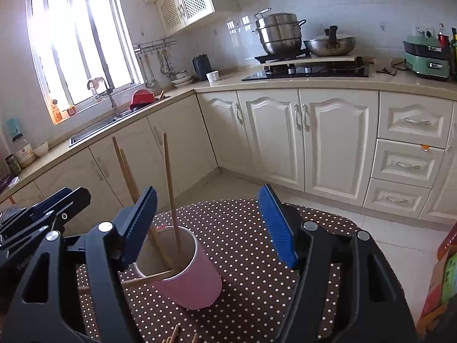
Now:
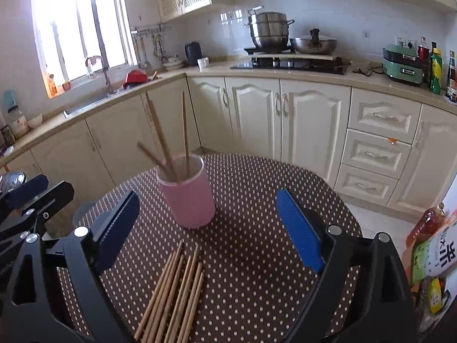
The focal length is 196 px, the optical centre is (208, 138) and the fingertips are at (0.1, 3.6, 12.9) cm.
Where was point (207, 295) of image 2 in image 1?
out of view
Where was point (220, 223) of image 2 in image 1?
[226, 306]
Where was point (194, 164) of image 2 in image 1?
[186, 245]
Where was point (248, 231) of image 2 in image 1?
[255, 311]
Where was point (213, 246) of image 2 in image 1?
[216, 336]
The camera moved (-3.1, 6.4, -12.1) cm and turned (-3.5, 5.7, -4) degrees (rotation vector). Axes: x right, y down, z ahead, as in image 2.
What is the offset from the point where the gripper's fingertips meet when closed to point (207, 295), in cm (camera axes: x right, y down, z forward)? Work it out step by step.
Same point in image 1: out of view, so can't triangulate
Estimated depth ≈ 20.9 cm
Right of the camera ≈ -0.1 cm
Down from the camera ≈ 22.2 cm
Offset = (right, down, depth) - fingertips = (-0.1, 22.2, 20.9) - (0.1, 3.6, 12.9) = (-0.2, 18.6, 8.0) cm
Between the fingers? no
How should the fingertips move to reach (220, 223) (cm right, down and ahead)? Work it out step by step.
Same point in image 1: (226, 306)
Lens distortion: too large to triangulate
Estimated depth ≈ 32.7 cm
Right of the camera ≈ 2.1 cm
Down from the camera ≈ 15.4 cm
Offset = (right, down, depth) - fingertips = (2.1, 15.4, 32.7) - (0.1, 3.6, 12.9) = (2.0, 11.8, 19.8) cm
Between the fingers? no
